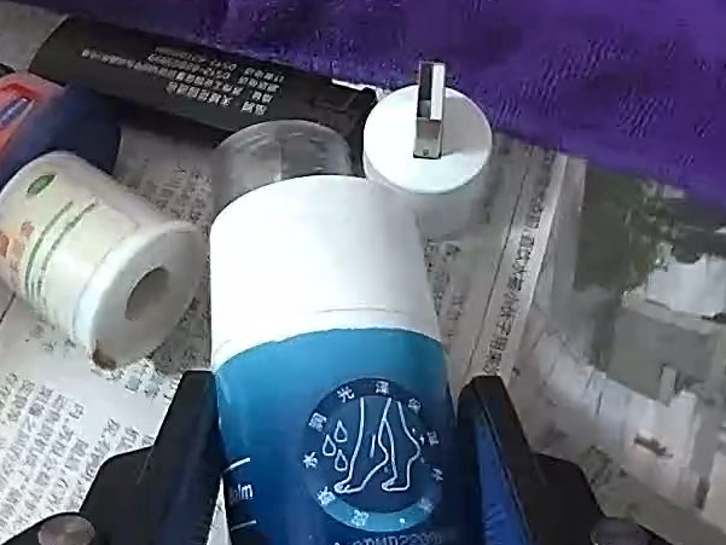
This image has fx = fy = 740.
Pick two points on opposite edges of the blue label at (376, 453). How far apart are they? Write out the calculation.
Physical size: about 3.3 cm
Edge pixels: (227, 472), (467, 442)
Size in the image = sqrt((467 - 227)^2 + (472 - 442)^2) = 242 px
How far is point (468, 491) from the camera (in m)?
0.09
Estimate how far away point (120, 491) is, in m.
0.09
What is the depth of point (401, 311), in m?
0.10
